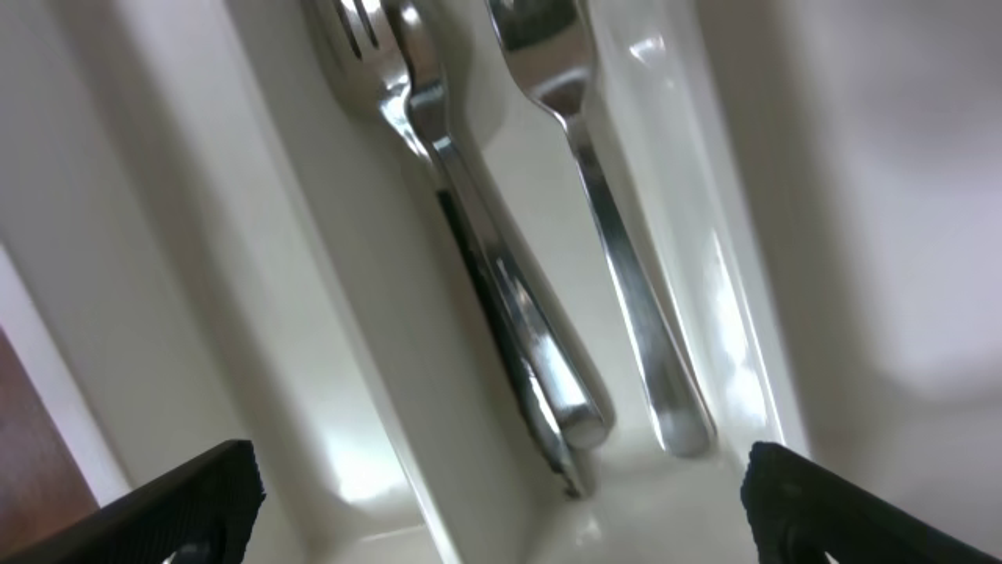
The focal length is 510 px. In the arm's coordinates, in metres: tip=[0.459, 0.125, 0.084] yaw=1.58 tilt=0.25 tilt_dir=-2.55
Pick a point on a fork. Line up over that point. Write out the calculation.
Fork: at (540, 30)
Going straight down, the gripper lands at: (532, 323)
Gap right in the picture ≈ 0.001 m
Gap up in the picture ≈ 0.095 m
Picture right, in the arm's axes = (cos(yaw), sin(yaw)) = (cos(1.58), sin(1.58)) = (-0.009, 1.000)
Picture up, in the arm's axes = (-sin(yaw), cos(yaw)) = (-1.000, -0.009)
Move = gap right · picture right + gap up · picture up = 0.001 · (-0.009, 1.000) + 0.095 · (-1.000, -0.009) = (-0.095, 0.000) m
Goal = tip + move = (0.459, 0.125) + (-0.095, 0.000) = (0.364, 0.125) m
Distance to move = √((-0.095)² + 0.000²) = 0.095 m
Lined up already (within 0.02 m)? 0.095 ≥ 0.02, so no
